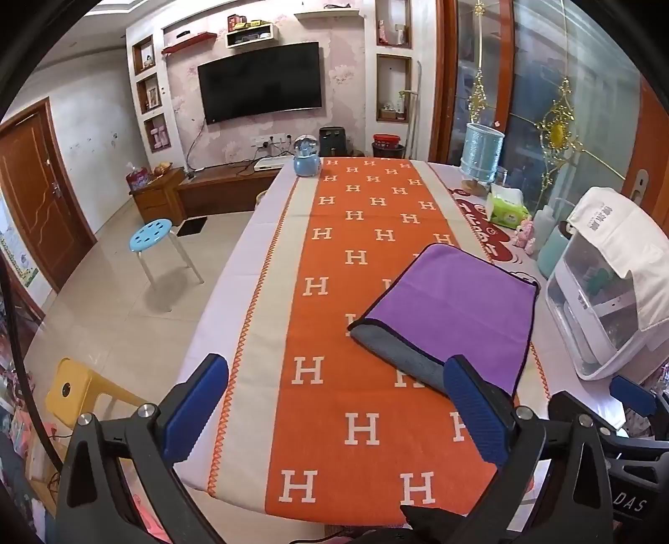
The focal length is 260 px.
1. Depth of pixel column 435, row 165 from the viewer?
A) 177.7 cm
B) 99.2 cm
B) 99.2 cm
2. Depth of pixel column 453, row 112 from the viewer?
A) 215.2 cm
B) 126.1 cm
B) 126.1 cm
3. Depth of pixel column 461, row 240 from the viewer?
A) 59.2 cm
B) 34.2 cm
A) 59.2 cm
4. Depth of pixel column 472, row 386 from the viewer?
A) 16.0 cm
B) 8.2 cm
B) 8.2 cm
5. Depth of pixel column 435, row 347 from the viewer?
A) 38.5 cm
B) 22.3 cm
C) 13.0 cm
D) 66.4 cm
A) 38.5 cm
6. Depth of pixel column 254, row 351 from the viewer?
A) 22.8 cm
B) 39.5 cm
B) 39.5 cm
